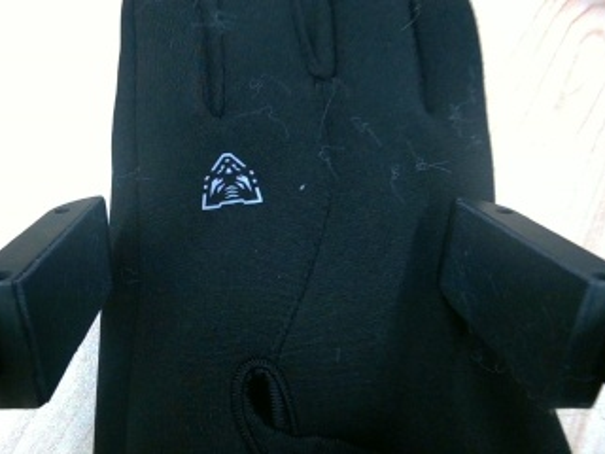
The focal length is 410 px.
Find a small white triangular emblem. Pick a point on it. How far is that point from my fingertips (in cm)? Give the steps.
Where the fingertips would meet: pixel (284, 234), depth ~ 11.2 cm
Small white triangular emblem: pixel (231, 180), depth ~ 10.7 cm
Forward = object depth - fingertip depth = 10.7 - 11.2 = -0.5 cm
Right of the fingertips ~ -1.4 cm
Down from the fingertips ~ -1.4 cm
Straight-line distance = sqrt(forward**2 + right**2 + down**2) = sqrt((-0.5)**2 + (-1.4)**2 + (-1.4)**2) = 2.0 cm
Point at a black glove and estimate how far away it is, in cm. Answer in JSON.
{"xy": [292, 142], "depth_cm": 11.2}
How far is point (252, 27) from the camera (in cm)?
13.0
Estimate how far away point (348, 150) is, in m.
0.112
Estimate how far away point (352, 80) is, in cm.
12.2
